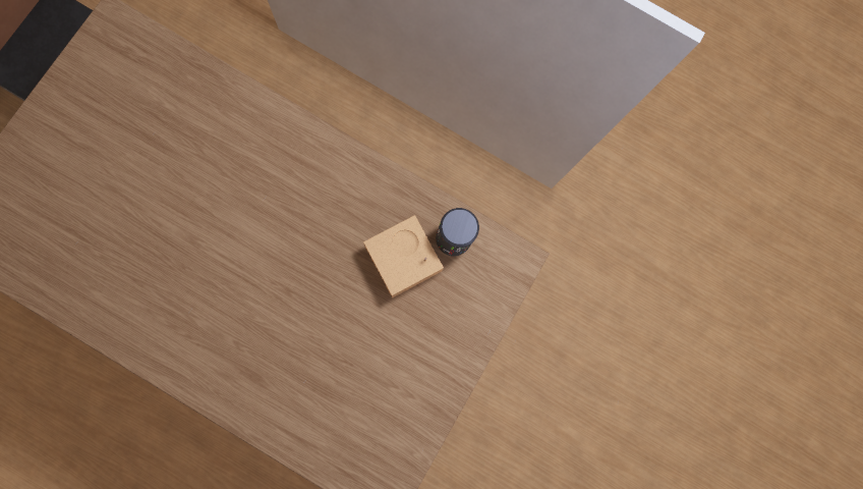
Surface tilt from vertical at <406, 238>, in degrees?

90°

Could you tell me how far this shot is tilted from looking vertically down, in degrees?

9°

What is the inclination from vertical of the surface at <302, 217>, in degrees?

90°

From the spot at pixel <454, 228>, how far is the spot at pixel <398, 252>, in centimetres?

11.8cm

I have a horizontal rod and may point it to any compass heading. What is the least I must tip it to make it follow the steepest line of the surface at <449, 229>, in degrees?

1°

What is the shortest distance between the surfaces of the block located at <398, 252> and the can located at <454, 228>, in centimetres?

1.6cm

